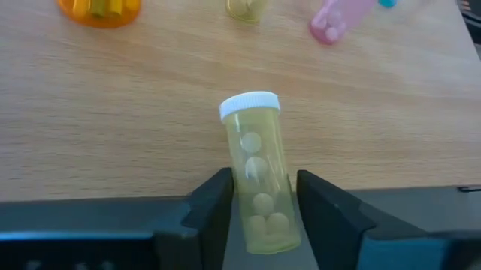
1. If the robot grabbed the yellow-green medicine bottle at pixel (251, 109) when it meant to grab the orange bottle at pixel (98, 13), did it err to the right or left? Format: JSON
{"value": "right"}
2. A lid slides in horizontally and hides the orange bottle at pixel (98, 13) only after hiding the yellow-green medicine bottle at pixel (251, 109). From which side of the image does it enter: left or right? Format: JSON
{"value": "right"}
3. In OpenGL-style texture coordinates with v = 0 at the bottom of the image, which has the smaller v, the yellow-green medicine bottle at pixel (251, 109) or the orange bottle at pixel (98, 13)? Format: JSON
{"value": "the yellow-green medicine bottle"}
